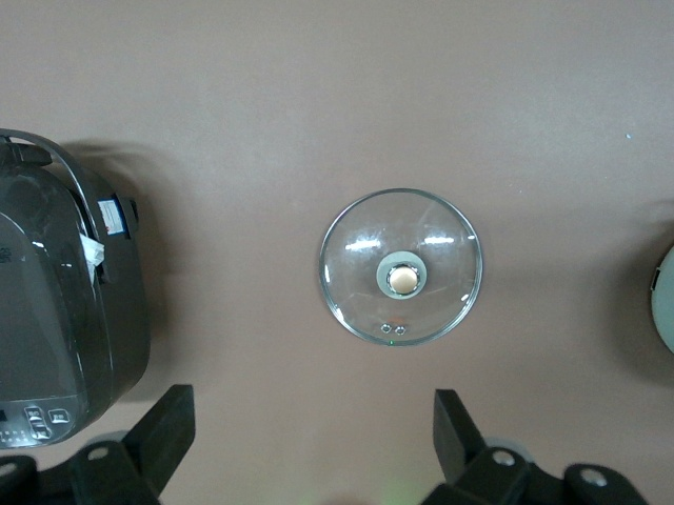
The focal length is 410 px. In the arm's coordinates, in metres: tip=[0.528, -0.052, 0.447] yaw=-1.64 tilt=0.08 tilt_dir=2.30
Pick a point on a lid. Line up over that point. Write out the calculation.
Lid: at (401, 253)
Spot straight below the gripper: (351, 254)
Offset right in the picture ≈ 0.073 m
Offset up in the picture ≈ 0.004 m
Picture right, in the arm's axes = (cos(yaw), sin(yaw)) = (cos(-1.64), sin(-1.64)) = (-0.069, -0.998)
Picture up, in the arm's axes = (-sin(yaw), cos(yaw)) = (0.998, -0.069)
Move = offset right · picture right + offset up · picture up = 0.073 · (-0.069, -0.998) + 0.004 · (0.998, -0.069) = (-0.001, -0.073) m
Target = tip + move = (0.528, -0.052) + (-0.001, -0.073) = (0.527, -0.125) m
Distance to move = √((-0.001)² + (-0.073)²) = 0.073 m
Lined up before moving (within 0.02 m)? 0.073 ≥ 0.02, so no
